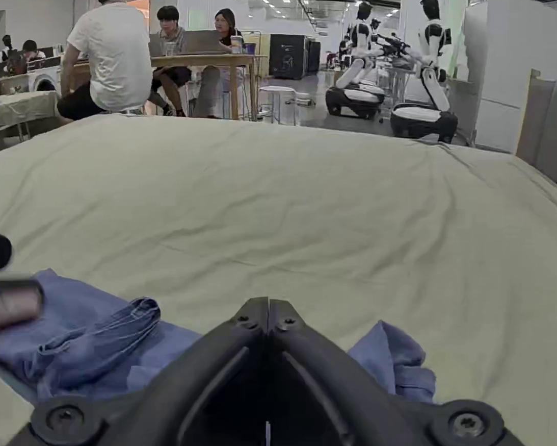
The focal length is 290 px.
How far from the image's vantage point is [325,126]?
3.119 metres

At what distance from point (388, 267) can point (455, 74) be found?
3434 millimetres

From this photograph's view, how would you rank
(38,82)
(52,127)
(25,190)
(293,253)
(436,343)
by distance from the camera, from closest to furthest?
(436,343) < (293,253) < (25,190) < (52,127) < (38,82)

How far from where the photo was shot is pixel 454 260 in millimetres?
406

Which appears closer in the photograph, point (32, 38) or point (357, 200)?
point (357, 200)

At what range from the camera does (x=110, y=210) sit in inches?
18.86

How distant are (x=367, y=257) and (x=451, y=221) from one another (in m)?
0.231

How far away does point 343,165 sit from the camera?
73.2 cm

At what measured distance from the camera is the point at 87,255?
0.369 m

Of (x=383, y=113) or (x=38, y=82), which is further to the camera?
(x=383, y=113)

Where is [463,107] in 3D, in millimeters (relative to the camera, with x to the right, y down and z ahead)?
(2184, -1246, 2747)

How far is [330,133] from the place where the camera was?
100.1cm

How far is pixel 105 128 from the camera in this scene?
97.7cm

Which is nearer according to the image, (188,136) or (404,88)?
(188,136)

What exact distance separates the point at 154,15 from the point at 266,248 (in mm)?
7627

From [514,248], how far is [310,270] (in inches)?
15.38

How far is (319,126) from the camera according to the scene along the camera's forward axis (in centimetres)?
312.0

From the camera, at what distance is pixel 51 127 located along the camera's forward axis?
164.4 centimetres

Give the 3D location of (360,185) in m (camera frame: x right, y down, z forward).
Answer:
(0.182, -0.080, 0.628)

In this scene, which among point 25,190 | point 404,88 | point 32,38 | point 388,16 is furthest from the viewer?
point 388,16

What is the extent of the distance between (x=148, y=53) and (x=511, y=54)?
3294mm

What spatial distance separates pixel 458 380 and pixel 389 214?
13.30 inches

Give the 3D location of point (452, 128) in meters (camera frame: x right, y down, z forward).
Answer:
(1.757, -0.873, 2.459)
